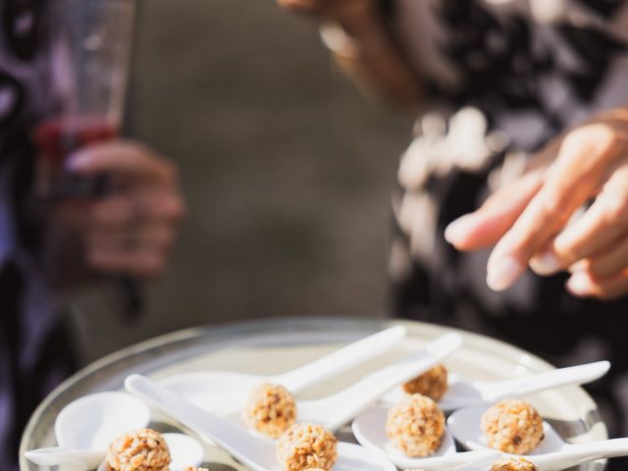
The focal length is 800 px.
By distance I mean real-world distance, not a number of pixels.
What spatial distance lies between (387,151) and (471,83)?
7.02 ft

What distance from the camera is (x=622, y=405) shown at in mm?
852

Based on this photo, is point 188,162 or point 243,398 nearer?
point 243,398

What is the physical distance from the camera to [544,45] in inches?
34.5

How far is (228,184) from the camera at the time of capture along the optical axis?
2.89 metres

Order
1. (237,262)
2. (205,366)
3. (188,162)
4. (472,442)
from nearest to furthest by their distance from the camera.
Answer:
(472,442), (205,366), (237,262), (188,162)

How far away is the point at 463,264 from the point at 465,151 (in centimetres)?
14

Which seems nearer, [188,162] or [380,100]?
[380,100]

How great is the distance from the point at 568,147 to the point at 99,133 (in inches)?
22.7

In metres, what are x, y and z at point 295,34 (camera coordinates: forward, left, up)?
(3.65, 0.08, 0.92)

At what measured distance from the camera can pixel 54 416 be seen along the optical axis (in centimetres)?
55

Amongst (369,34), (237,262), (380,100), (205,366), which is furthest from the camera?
(237,262)

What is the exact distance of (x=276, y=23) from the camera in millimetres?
3801

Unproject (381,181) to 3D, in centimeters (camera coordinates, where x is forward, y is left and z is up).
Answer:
(296, -25, 20)

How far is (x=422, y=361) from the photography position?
1.91 ft

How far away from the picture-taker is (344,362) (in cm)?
61

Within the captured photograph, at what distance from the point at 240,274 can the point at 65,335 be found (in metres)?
1.51

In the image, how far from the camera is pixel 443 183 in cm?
99

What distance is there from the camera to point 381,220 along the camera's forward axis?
273 centimetres

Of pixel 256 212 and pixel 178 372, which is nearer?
pixel 178 372

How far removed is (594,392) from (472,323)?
17 centimetres

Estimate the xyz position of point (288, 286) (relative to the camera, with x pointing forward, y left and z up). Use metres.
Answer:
(2.41, 0.08, -0.15)

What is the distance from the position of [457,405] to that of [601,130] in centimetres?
24
